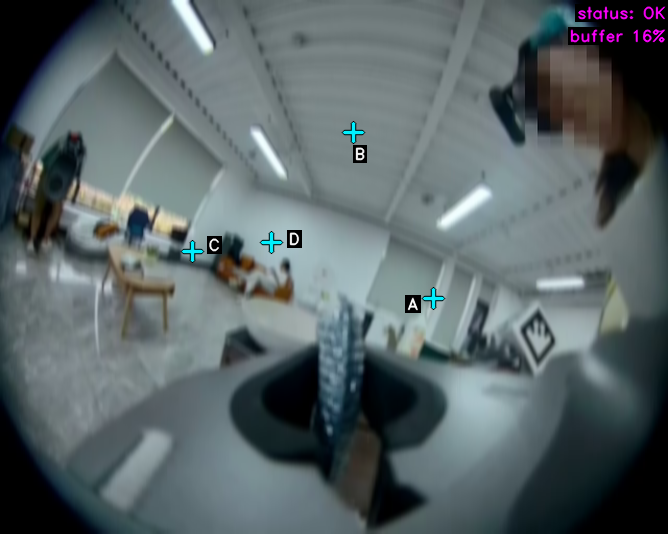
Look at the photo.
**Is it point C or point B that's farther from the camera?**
point C

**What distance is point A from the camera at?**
about 3.30 meters

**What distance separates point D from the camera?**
about 3.74 meters

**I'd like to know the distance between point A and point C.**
about 5.86 meters

